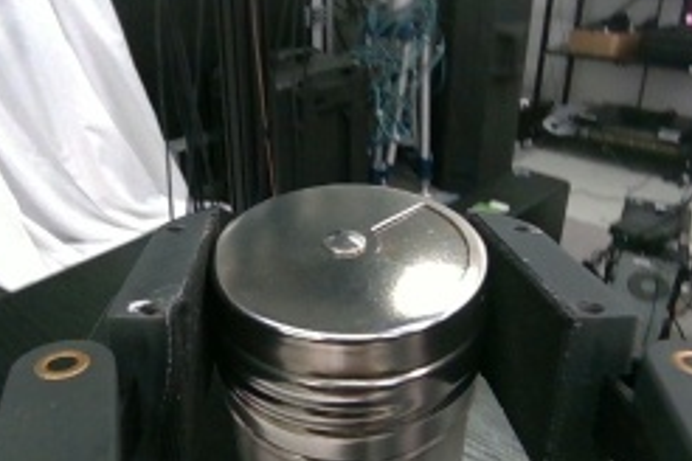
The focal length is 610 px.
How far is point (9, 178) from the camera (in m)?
1.698
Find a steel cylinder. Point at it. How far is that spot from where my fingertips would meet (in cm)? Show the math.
Where the fingertips would meet: pixel (335, 258), depth ≈ 11.2 cm
Steel cylinder: pixel (350, 262), depth ≈ 7.6 cm
Forward = object depth − fingertip depth = 7.6 − 11.2 = -3.6 cm
Right of the fingertips ≈ -0.1 cm
Down from the fingertips ≈ -0.2 cm
Straight-line distance = √(forward² + right² + down²) = √((-3.6)² + (-0.1)² + (-0.2)²) = 3.6 cm
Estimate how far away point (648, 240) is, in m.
1.382
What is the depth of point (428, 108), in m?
2.340
